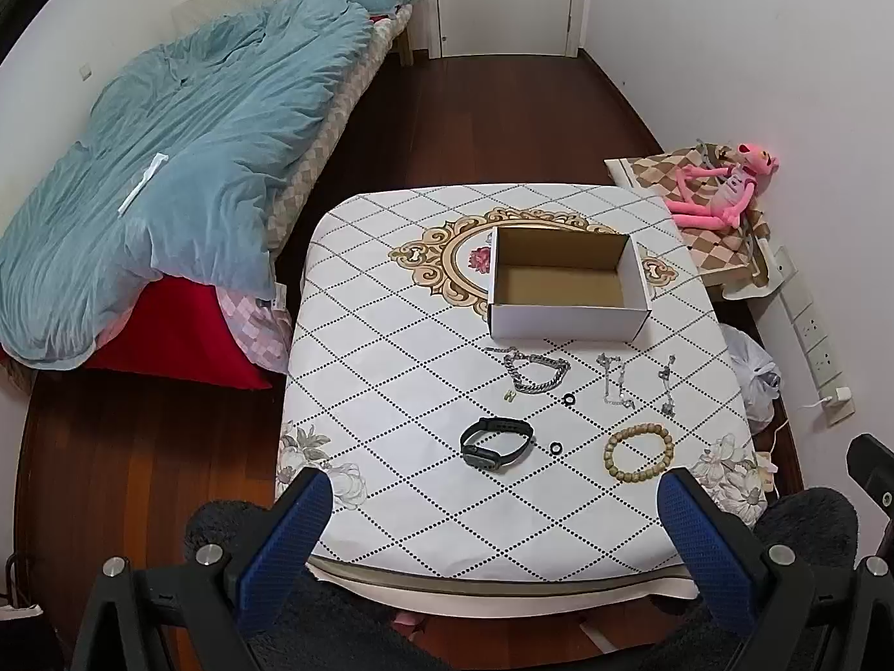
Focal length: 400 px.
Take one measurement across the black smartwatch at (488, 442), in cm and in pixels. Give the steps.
True size ~ 7.2 cm
Edges: (460, 438), (527, 448)
Size in pixels = sqrt((527 - 460)**2 + (448 - 438)**2) = 68 px
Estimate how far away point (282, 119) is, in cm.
59.5
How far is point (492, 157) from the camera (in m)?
1.383
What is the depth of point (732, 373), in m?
0.456
